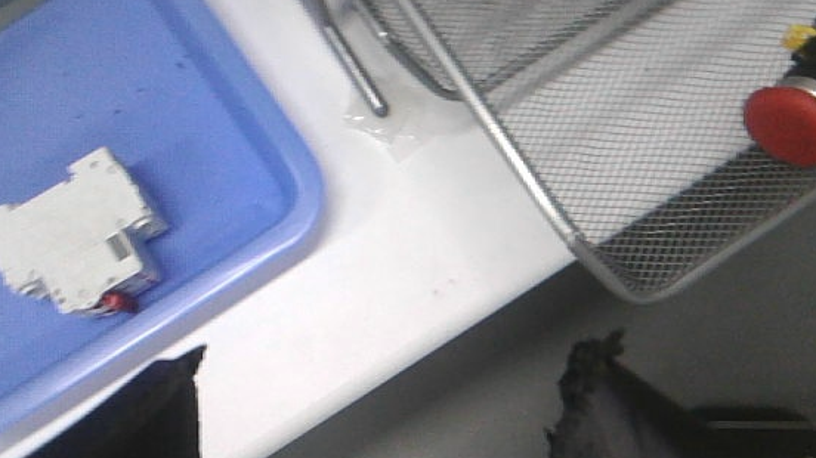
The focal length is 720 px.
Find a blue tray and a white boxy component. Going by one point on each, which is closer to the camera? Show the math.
Blue tray: at (124, 64), depth ≈ 41.4 cm
White boxy component: at (68, 245), depth ≈ 35.4 cm
Depths: 35.4 < 41.4
Answer: white boxy component
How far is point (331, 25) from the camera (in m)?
0.40
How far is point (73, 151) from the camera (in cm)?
40.3
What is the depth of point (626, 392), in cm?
9.6
